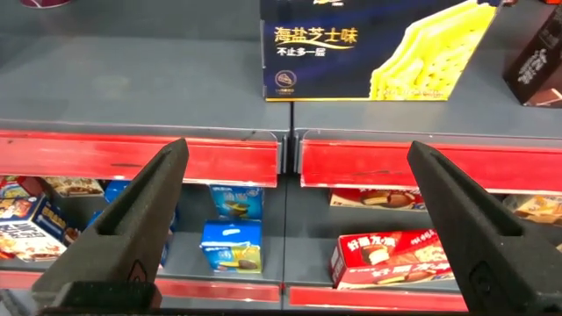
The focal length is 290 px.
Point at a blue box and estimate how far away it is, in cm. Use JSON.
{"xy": [231, 240], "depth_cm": 48.7}
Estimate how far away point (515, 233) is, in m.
0.081
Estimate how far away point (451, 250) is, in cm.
9.5
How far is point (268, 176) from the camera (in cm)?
25.0
